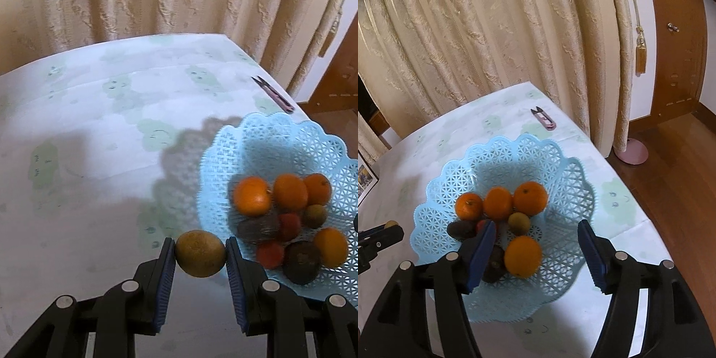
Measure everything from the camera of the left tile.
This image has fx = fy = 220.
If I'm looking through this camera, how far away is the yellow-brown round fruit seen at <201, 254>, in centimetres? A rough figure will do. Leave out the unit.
11
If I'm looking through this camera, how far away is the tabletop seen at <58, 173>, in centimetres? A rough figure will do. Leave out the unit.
23
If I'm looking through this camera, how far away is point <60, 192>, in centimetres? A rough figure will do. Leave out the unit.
22
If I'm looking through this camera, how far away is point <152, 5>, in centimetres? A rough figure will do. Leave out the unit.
48
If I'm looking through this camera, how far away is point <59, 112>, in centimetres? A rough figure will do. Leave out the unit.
28
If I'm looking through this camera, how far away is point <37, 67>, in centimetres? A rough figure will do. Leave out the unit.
32
